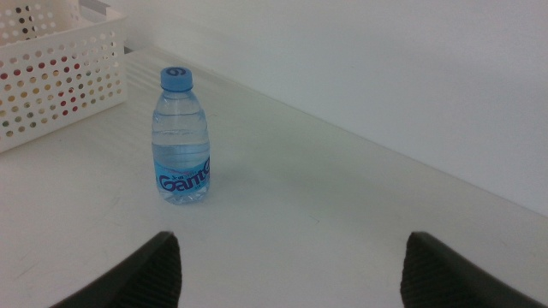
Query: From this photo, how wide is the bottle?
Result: ~60 mm
